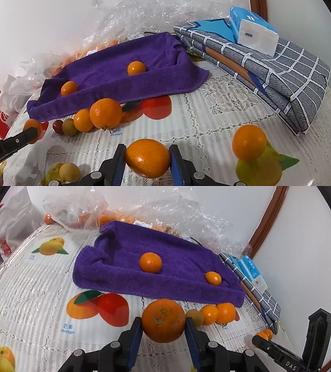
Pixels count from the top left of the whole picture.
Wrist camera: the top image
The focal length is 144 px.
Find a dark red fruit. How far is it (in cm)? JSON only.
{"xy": [58, 127], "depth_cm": 20.4}
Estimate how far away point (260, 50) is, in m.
0.20
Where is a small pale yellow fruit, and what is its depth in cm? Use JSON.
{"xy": [69, 172], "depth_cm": 13.6}
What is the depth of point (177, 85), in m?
0.19
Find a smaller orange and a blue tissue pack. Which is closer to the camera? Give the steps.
Smaller orange: at (147, 158), depth ≈ 10.0 cm
Blue tissue pack: at (254, 30), depth ≈ 17.4 cm
Depths: 10.0 < 17.4
Closer: smaller orange
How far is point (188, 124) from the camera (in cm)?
16.0
